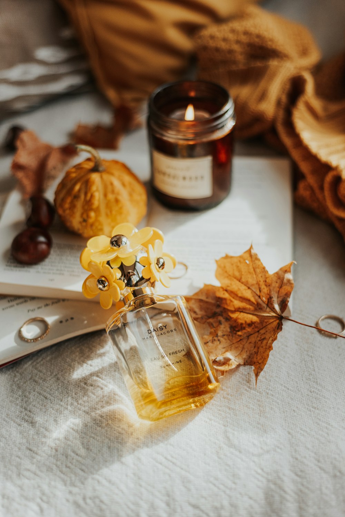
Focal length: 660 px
how about the small orange gourd, is it farther than 0.65 metres from the camera
Reply YES or NO.
NO
From the camera, how far is the amber glass candle jar? No need to be exact.
Around 0.52 metres.
What's the depth of the point at [128, 320] in this frame? No need to be exact.
Close to 0.46 metres.
